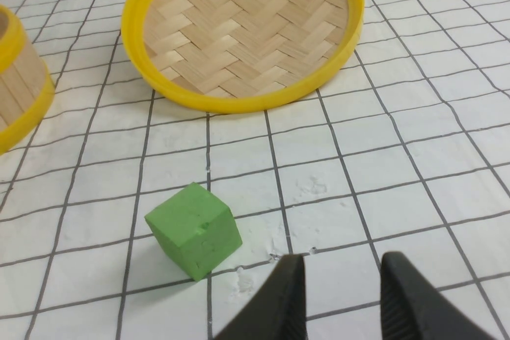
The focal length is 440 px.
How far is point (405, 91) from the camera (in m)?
0.367
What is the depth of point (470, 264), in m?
0.243
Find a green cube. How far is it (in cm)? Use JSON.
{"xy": [193, 230], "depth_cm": 22.5}
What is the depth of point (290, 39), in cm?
41.0
